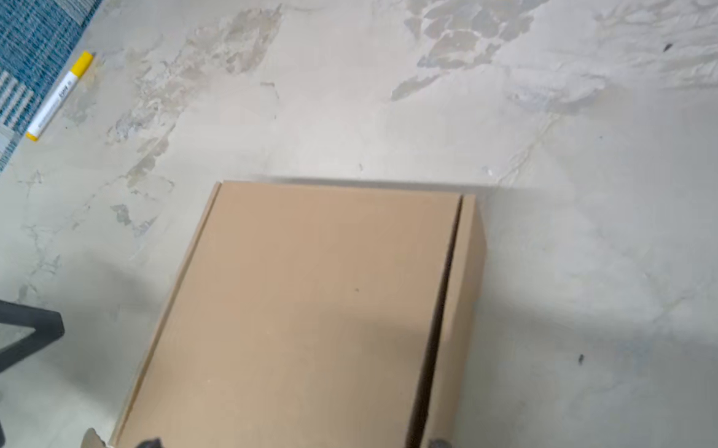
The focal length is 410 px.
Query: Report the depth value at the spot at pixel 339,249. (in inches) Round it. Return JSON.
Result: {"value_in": 8}
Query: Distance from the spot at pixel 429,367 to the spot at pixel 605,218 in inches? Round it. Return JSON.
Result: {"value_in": 4}
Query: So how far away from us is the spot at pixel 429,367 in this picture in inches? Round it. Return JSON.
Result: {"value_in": 7}
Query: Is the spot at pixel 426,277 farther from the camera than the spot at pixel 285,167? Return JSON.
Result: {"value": false}
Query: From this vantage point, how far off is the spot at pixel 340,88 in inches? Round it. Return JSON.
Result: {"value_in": 13}
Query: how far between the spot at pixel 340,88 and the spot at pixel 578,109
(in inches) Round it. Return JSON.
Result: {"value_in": 6}
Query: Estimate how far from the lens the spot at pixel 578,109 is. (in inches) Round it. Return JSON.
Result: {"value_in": 10}
